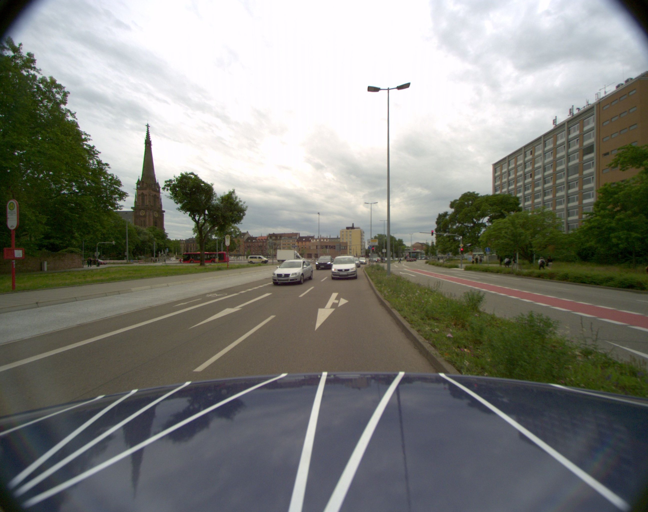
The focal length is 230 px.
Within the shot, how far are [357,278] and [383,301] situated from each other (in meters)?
9.18

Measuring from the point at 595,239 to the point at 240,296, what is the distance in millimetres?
28335

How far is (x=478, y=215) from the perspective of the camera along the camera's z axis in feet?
191

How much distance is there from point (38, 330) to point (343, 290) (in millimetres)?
9771

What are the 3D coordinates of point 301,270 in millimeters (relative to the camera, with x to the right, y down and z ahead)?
(-1436, 701, 13770)

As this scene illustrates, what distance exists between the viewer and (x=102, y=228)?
88.4 feet

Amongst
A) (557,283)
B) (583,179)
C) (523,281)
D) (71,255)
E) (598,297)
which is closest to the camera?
(598,297)

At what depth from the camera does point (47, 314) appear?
7110mm

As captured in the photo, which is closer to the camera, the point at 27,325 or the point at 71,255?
the point at 27,325

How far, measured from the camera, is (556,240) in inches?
1103

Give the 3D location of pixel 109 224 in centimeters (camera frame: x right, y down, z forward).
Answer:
(-3067, -476, 3232)

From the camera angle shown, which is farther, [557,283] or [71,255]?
[71,255]

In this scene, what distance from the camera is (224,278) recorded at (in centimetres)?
1768

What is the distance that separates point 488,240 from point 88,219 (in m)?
51.8

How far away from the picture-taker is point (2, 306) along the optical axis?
7.22 meters

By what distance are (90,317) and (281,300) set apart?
5779 millimetres

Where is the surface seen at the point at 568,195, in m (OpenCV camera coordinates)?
(64.79, -16.66, 60.66)

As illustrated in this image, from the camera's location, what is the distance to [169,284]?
12936 mm

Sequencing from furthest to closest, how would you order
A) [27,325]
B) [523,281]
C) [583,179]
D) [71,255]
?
[583,179], [71,255], [523,281], [27,325]

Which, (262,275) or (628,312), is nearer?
(628,312)

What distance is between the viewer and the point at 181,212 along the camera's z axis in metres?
26.9

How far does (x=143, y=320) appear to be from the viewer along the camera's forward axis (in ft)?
21.8

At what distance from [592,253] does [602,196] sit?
18704 mm
